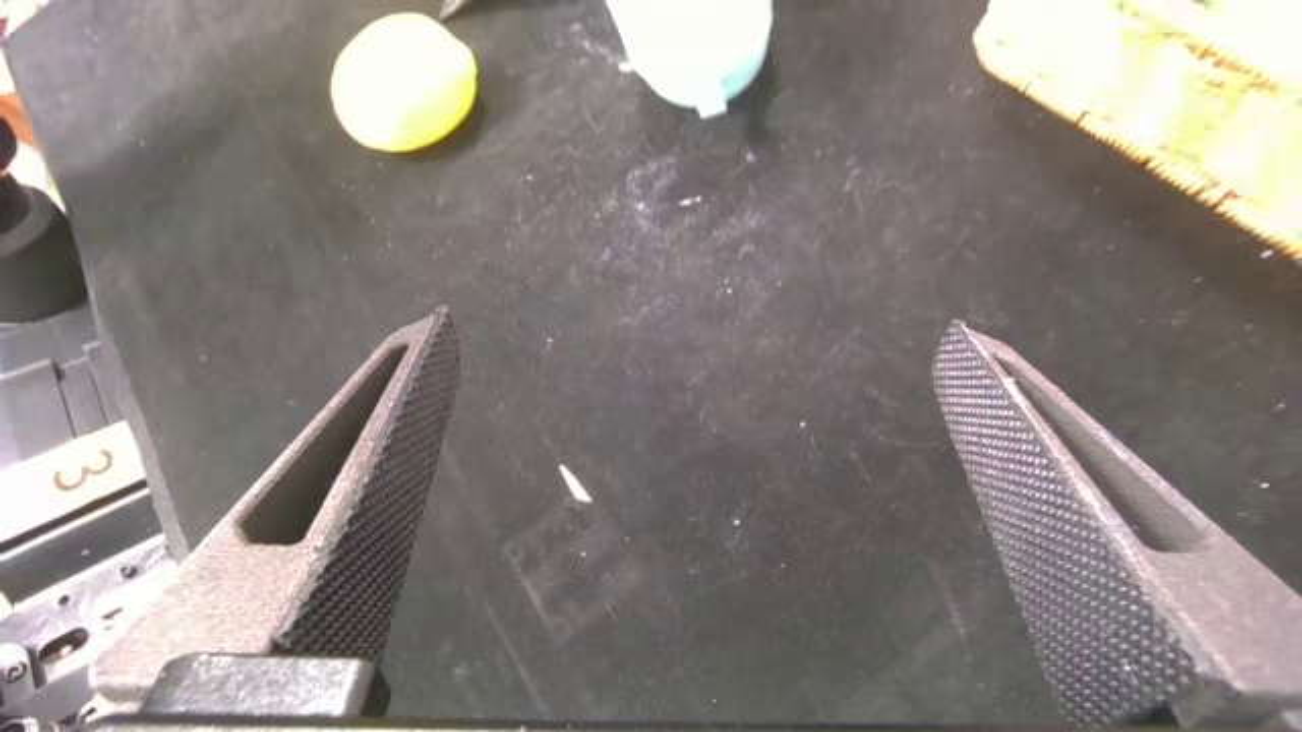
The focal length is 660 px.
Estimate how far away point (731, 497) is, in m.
0.277
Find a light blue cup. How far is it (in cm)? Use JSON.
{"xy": [694, 39], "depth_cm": 30.6}
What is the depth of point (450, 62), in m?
0.365
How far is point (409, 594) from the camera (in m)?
0.303
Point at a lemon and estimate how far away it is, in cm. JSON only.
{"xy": [403, 74], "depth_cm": 36.0}
